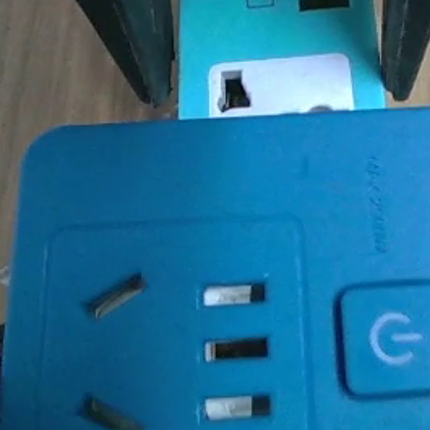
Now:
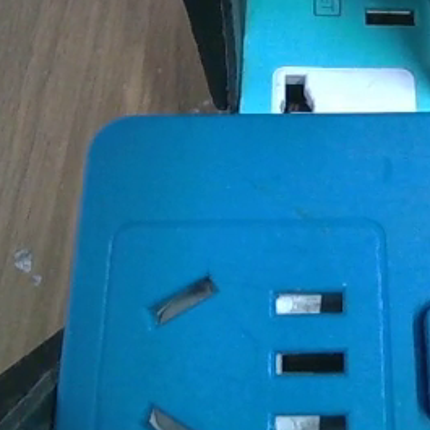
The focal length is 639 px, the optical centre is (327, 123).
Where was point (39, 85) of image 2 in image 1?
[13, 101]
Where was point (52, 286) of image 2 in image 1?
hidden
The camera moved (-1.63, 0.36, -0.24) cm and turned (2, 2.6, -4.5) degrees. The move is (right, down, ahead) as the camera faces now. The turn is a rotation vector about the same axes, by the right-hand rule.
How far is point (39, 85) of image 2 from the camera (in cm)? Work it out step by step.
In image 1: (13, 101)
Lens distortion: small
With the camera's turn undone = (13, 101) rotated by (-2, -2.6, 4.5) degrees = (-21, 97)
Disparity in x = -21 - 39 = -60 px
Pixels from centre = -21 - 327 = -348 px
Depth = (focal length * move right - pixels from centre * move ahead) / disparity = (639 * (-1.63) - (-348) * (-0.24)) / (-60) = (-1041.57 - 83.52) / (-60) = -1125.09 / (-60) = 18.8 cm
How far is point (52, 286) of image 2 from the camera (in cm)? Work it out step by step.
In image 1: hidden, so can't triangulate
Estimated depth ≈ 16.2 cm
